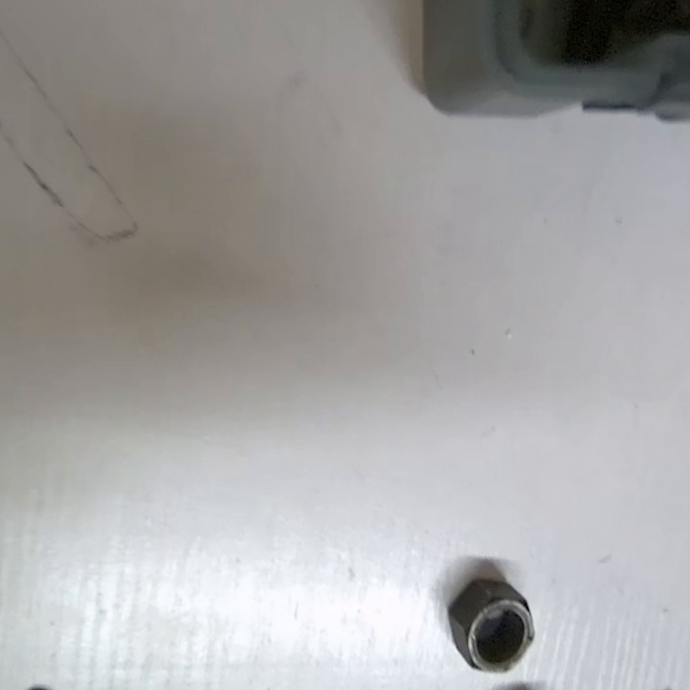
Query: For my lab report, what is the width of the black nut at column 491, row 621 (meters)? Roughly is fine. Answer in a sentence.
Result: The physical width of the black nut at column 491, row 621 comes out to 0.02 meters.
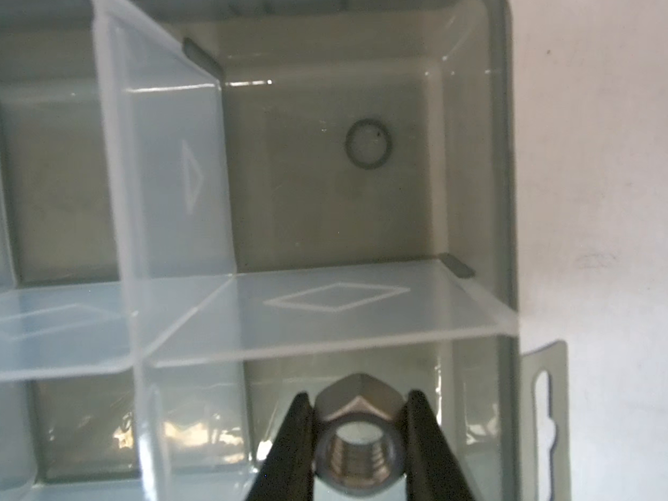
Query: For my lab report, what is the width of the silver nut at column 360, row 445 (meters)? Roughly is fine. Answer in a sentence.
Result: The physical width of the silver nut at column 360, row 445 comes out to 0.02 meters.
